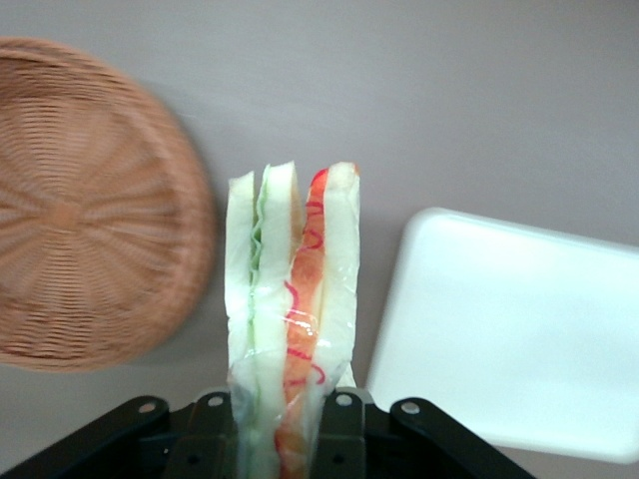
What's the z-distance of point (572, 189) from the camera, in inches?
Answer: 16.3 in
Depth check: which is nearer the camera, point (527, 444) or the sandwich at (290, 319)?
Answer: The sandwich at (290, 319)
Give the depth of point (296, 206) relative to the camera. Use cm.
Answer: 13.4 cm
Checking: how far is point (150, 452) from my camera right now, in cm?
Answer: 10.3 cm
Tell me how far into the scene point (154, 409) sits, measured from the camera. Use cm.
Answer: 11.0 cm
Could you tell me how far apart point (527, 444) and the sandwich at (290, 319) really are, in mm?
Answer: 506 mm
